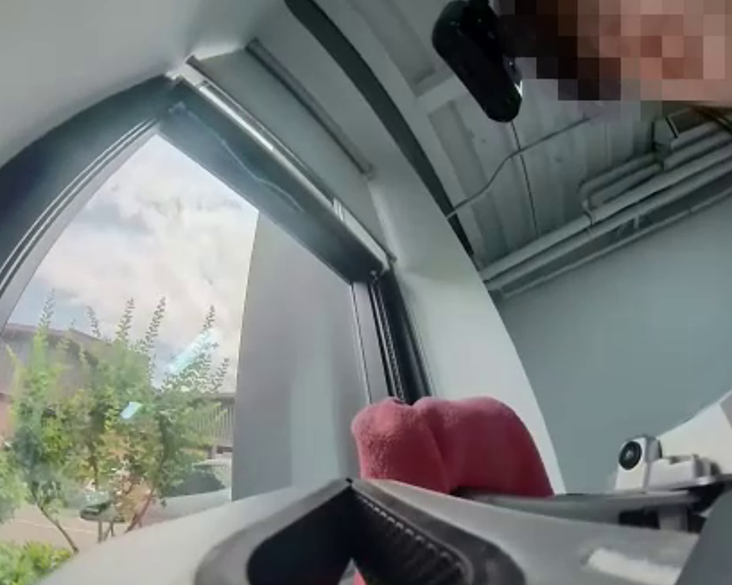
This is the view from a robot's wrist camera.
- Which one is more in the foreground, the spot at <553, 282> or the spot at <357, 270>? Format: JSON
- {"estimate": "spot at <357, 270>"}
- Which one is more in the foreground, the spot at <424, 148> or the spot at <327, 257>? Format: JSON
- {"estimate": "spot at <327, 257>"}
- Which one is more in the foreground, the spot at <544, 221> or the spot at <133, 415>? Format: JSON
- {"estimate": "spot at <133, 415>"}
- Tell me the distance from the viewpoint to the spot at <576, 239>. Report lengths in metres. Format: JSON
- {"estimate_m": 1.72}
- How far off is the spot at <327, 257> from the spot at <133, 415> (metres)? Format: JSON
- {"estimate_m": 2.03}
